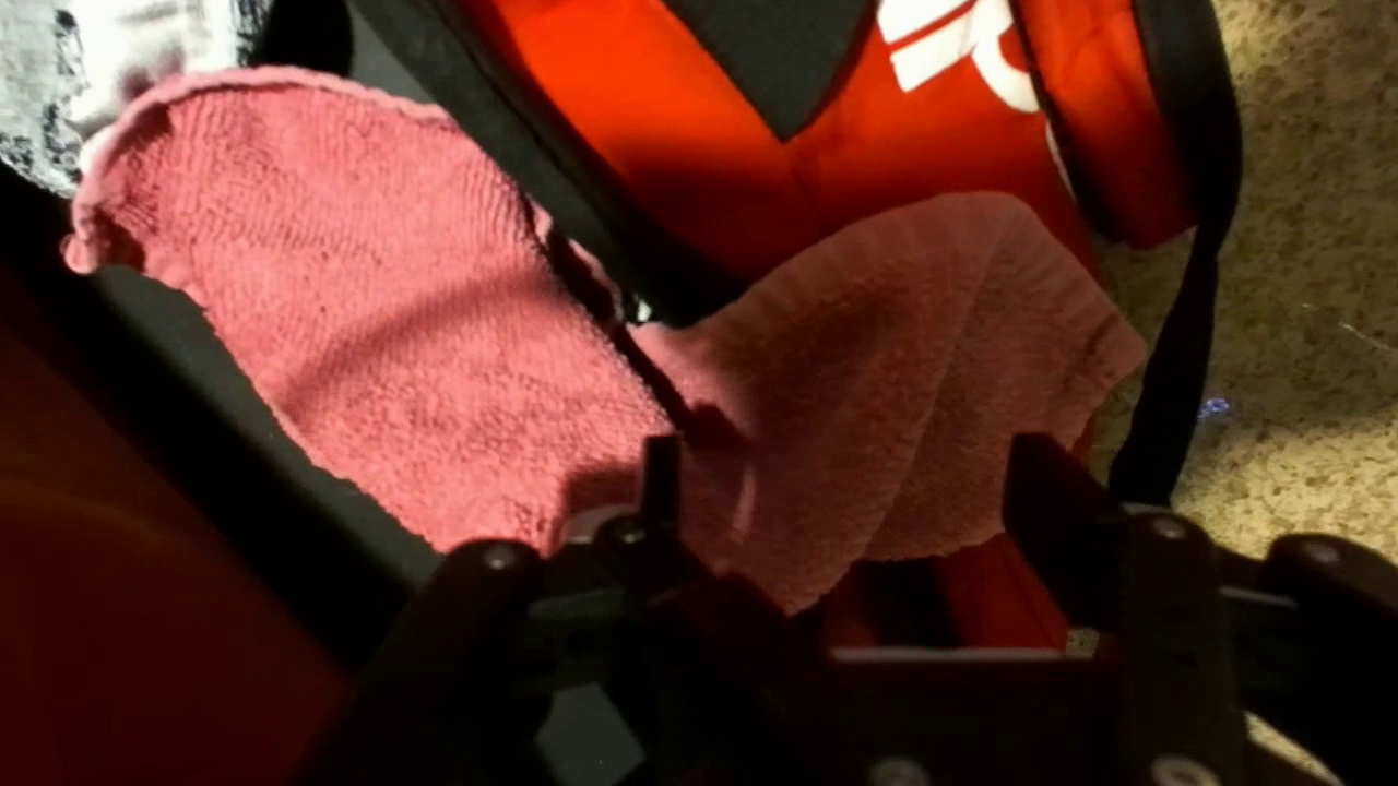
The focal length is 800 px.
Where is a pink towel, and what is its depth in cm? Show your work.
Location: (403, 306)
Edges: (63, 255), (1075, 436)
Size in pixels = √((1075 - 63)² + (436 - 255)²) = 1028 px
Actual size ≈ 25.4 cm
Distance from the camera = focal length × actual size / size in pixels = 800 × 25.4 / 1028 = 19.8 cm
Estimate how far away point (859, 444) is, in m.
0.170
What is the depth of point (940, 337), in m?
0.162
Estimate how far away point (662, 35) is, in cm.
13.5
